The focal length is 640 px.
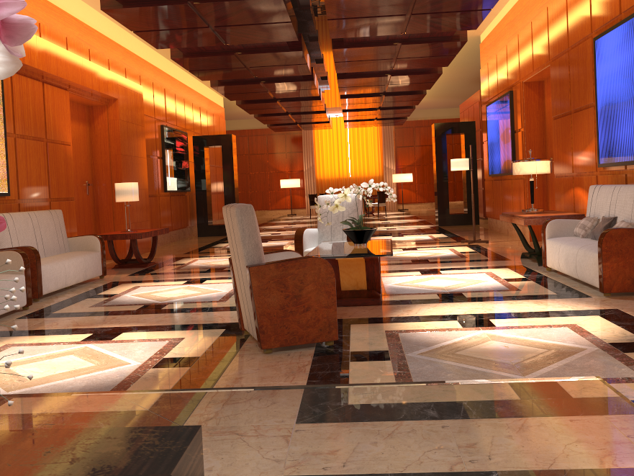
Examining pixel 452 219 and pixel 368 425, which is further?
pixel 452 219

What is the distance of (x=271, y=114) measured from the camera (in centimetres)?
1889

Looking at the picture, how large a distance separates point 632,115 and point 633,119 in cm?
5

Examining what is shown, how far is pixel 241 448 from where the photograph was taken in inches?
29.0

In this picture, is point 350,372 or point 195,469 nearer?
point 195,469

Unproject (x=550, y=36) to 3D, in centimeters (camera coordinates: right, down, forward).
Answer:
(324, -279, 869)

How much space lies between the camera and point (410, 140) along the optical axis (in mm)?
26713

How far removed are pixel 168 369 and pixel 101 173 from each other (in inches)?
306

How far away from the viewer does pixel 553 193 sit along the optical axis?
403 inches

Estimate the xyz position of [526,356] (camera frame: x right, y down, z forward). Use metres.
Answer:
(1.22, 0.69, 3.76)

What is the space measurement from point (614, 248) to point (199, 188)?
38.5 feet

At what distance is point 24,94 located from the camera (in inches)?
314

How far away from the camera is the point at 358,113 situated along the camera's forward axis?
19199 mm

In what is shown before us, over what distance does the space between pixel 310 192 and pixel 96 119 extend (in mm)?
16527

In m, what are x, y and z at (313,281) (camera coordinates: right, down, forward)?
(-0.02, 0.28, 4.13)

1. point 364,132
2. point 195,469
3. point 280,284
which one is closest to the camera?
point 195,469

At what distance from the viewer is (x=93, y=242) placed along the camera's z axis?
828 centimetres

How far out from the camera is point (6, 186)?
7410mm

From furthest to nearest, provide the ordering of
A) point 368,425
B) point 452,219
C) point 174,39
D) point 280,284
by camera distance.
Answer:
point 452,219 > point 174,39 > point 280,284 > point 368,425

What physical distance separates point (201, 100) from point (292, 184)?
350 inches

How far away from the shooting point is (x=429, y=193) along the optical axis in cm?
2683

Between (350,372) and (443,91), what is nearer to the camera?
(350,372)

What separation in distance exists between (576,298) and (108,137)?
8178mm
